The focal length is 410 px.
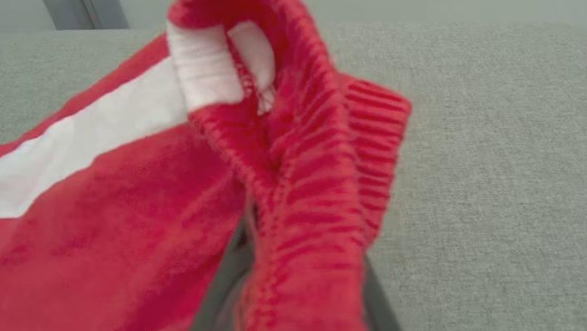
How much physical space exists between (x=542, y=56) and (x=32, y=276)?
33.1 centimetres

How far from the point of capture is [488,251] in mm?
191

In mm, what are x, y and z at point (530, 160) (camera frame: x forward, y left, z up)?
(227, -128, 3)

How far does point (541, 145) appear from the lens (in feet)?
0.770

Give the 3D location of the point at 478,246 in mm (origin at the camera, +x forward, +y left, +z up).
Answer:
(192, -84, -37)

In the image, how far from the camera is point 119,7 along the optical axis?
614mm

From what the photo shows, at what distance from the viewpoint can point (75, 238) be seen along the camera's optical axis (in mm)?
155

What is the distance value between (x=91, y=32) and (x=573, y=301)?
13.50 inches

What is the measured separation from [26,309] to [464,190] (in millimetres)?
199

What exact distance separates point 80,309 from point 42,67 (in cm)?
19.9

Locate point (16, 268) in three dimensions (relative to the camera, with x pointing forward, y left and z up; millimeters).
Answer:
(154, 106, -40)

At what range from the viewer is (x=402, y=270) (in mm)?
184

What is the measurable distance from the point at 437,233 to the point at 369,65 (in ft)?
0.423

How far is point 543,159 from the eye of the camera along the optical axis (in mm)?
228

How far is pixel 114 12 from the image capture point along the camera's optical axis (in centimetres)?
61.4

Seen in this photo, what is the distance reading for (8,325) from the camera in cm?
14.7

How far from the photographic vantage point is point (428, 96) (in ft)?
0.842

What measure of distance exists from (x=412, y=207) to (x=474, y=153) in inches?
2.14
